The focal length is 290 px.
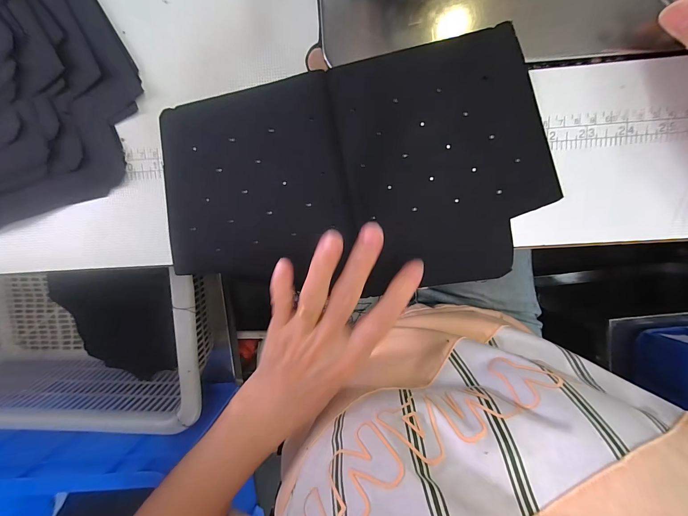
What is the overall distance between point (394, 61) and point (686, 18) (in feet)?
0.531

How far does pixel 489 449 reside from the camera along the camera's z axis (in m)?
0.168

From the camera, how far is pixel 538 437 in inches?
6.50

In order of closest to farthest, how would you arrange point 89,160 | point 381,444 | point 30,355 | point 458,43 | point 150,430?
point 381,444
point 458,43
point 89,160
point 150,430
point 30,355

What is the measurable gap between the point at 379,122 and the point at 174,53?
153 mm

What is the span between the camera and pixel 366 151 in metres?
0.210

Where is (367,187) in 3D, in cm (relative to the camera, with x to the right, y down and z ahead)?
(1.7, -5.1, 21.2)

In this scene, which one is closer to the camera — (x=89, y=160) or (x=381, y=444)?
(x=381, y=444)

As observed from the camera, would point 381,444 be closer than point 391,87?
Yes

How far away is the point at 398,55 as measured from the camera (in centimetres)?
20.0

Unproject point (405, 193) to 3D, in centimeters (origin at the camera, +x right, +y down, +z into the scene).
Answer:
(4.5, -4.7, 21.4)

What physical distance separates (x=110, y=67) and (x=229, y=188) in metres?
0.117

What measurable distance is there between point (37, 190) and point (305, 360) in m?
0.235

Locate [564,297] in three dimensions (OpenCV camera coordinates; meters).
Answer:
(0.689, 0.123, 0.921)

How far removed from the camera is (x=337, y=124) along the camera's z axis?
0.685 feet

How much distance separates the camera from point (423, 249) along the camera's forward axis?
0.218 meters

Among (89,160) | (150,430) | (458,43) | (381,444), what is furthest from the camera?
(150,430)

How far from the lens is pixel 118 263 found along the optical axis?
0.228 metres

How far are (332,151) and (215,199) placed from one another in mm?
95

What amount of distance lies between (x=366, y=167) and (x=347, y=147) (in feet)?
0.065

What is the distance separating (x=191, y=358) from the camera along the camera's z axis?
36.0 cm

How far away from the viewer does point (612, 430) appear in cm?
16.1
